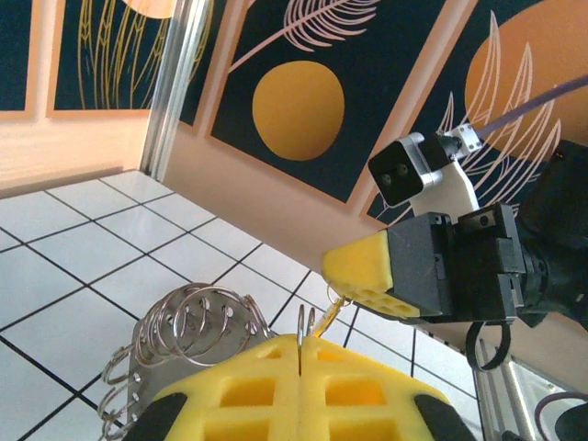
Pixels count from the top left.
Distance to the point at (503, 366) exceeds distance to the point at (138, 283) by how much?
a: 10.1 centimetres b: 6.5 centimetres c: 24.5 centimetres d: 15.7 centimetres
d
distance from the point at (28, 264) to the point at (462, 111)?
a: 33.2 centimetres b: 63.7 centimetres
b
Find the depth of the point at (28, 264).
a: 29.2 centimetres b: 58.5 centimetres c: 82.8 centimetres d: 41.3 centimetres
d
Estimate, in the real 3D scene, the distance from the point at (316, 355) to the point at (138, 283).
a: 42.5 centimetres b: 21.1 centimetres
a
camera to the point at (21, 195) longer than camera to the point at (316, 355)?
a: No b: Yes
b
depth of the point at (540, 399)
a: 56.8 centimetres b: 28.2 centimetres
a
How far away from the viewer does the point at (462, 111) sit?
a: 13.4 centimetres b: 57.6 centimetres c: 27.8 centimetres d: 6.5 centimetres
b
